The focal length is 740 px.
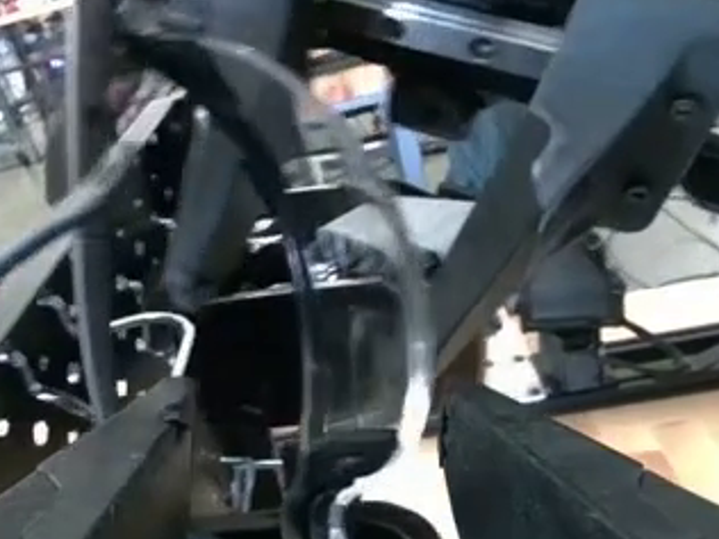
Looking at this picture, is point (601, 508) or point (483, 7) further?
point (483, 7)

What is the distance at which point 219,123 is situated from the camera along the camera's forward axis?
0.451 feet

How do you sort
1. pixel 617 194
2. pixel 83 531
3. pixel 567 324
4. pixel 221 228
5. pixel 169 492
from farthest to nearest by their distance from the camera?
pixel 567 324 > pixel 617 194 > pixel 221 228 > pixel 169 492 > pixel 83 531

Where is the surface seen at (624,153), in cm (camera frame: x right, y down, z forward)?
(5.0, -2.2, 15.0)

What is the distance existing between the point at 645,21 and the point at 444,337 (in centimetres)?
6.4

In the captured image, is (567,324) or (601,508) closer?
(601,508)

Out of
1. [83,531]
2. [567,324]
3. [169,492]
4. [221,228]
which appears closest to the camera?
[83,531]

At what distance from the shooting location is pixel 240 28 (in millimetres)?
148

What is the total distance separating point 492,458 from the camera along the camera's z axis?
0.295 ft

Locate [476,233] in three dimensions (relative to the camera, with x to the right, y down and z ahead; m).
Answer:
(0.019, -0.006, 0.128)

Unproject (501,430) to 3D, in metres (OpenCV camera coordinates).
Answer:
(0.016, 0.019, 0.089)

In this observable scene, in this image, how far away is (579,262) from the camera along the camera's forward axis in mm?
653

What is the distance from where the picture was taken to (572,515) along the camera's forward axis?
74mm

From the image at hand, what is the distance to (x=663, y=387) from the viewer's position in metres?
0.712

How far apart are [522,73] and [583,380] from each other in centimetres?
58.6

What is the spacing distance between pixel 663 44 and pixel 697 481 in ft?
1.896

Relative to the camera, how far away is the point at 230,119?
13.7cm

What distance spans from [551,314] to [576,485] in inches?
24.03

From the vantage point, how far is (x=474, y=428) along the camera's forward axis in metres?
0.095

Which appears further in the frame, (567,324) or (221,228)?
(567,324)

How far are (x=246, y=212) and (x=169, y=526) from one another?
7.0cm

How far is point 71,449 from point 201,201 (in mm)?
68

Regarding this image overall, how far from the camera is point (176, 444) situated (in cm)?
8.6
